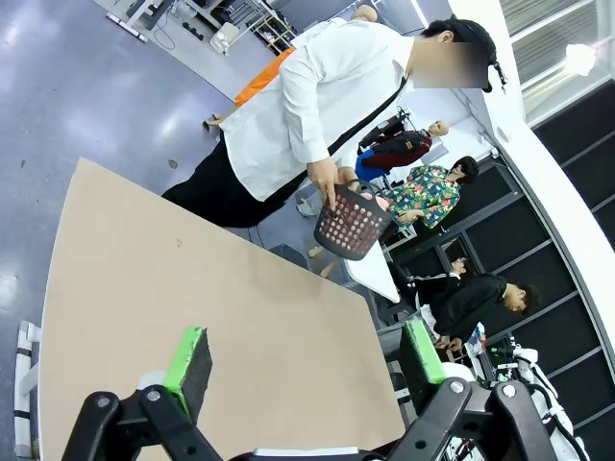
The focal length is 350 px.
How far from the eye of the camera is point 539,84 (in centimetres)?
361.4

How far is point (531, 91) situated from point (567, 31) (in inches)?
42.00

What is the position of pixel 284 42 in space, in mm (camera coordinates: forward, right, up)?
(5042, -351, 3148)

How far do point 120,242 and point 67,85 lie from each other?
5.871ft

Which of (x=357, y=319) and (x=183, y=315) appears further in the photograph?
(x=357, y=319)

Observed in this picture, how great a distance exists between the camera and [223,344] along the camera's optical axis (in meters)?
0.654

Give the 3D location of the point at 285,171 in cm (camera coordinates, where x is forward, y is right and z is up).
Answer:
(101.9, -6.1, 19.3)

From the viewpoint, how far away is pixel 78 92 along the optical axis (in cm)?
167.9

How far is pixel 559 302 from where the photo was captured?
11.821ft

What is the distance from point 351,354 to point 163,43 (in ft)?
10.770

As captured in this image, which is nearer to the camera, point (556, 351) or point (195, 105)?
point (195, 105)

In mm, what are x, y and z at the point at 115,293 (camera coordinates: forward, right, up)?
(504, -311, -93)

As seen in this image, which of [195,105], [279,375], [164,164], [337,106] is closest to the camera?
[279,375]

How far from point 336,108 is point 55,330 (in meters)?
0.858

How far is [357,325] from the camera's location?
4.012ft

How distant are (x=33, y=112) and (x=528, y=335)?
5.311 meters

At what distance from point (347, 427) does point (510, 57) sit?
163.95 inches

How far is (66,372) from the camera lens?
369mm

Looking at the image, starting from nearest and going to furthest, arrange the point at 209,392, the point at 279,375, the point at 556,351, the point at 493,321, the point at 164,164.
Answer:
the point at 209,392
the point at 279,375
the point at 164,164
the point at 556,351
the point at 493,321

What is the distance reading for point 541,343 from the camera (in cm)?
360.2

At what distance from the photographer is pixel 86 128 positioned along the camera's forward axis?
64.89 inches

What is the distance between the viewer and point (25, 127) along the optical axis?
4.147 feet
